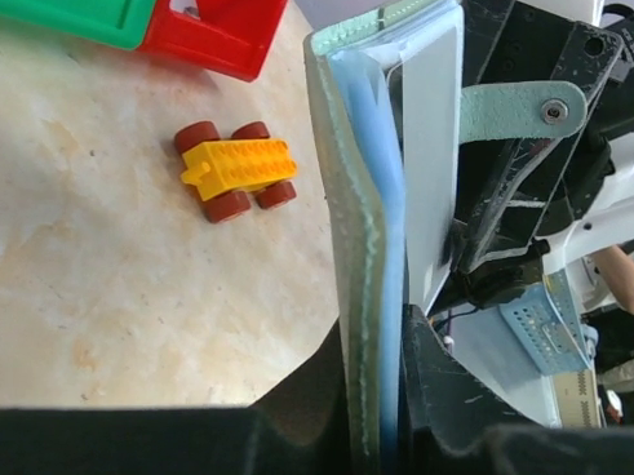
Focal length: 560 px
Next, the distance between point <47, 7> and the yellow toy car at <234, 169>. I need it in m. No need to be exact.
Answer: 0.13 meters
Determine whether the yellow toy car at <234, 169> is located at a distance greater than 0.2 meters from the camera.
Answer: yes
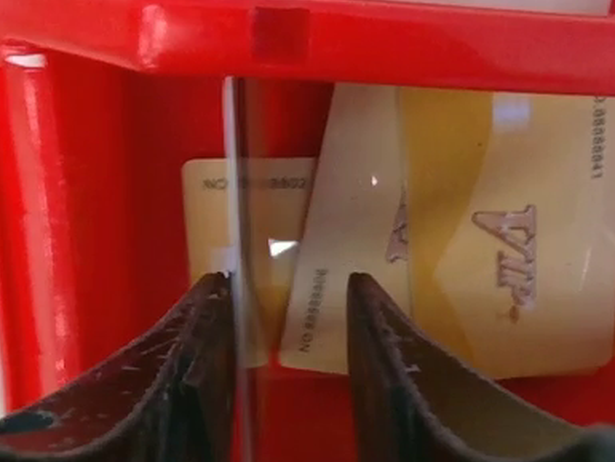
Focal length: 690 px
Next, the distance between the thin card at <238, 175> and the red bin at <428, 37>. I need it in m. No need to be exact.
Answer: 0.09 meters
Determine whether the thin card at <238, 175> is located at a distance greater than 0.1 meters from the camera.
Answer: yes
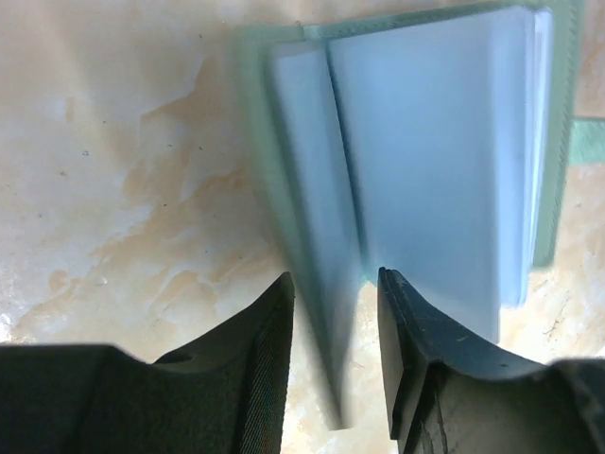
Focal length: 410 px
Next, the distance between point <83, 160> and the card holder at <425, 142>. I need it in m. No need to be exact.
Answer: 0.10 meters
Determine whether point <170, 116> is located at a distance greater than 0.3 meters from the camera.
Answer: no
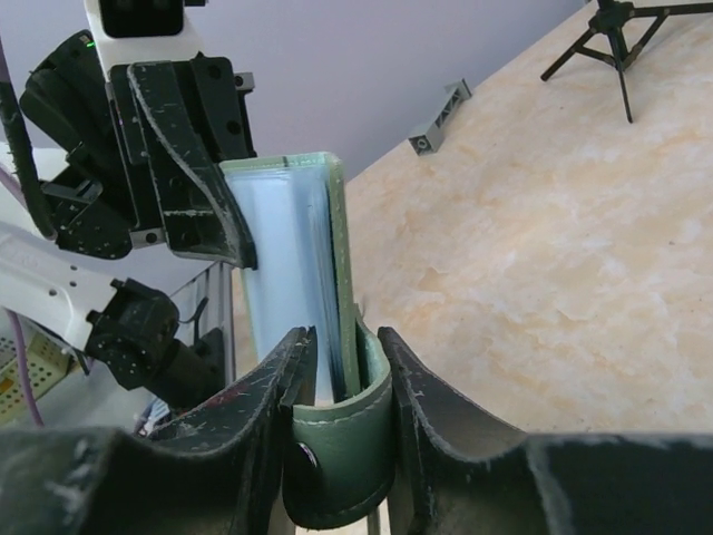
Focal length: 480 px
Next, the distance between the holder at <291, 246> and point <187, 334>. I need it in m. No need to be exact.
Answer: 0.56 meters
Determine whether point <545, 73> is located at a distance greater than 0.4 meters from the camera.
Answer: yes
